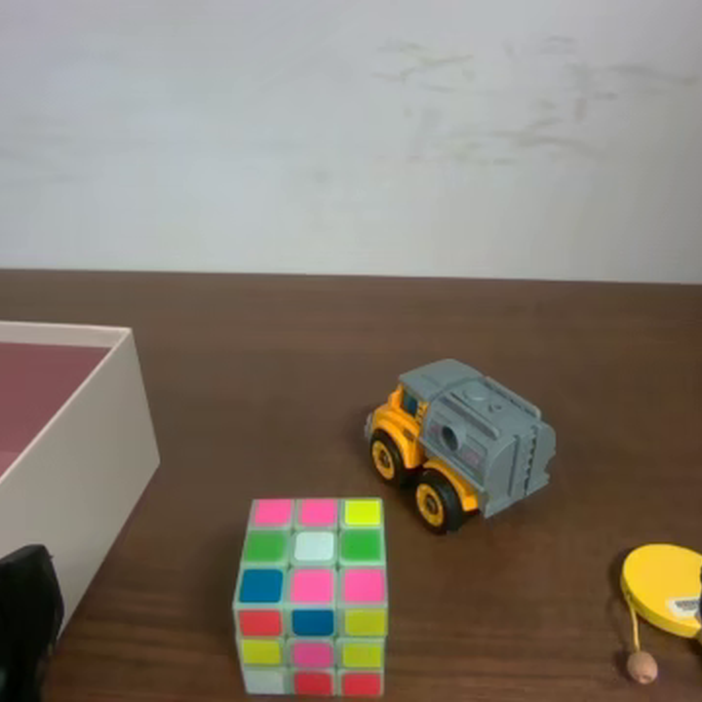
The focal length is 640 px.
1. Which half, top or bottom, does the yellow-grey toy truck occupy after the frame is given a three-quarter turn anticlockwise?
Bottom.
2. Sweeping your eyes across the image from left to right, which do you reach first, the multicoloured cube at [311, 593] or the yellow-grey toy truck?
The multicoloured cube.
